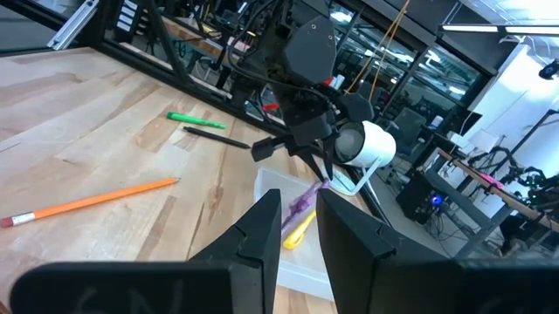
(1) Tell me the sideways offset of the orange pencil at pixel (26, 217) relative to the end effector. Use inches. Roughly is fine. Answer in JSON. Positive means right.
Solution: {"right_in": -9}
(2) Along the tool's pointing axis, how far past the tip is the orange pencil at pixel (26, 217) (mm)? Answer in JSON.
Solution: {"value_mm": 109}
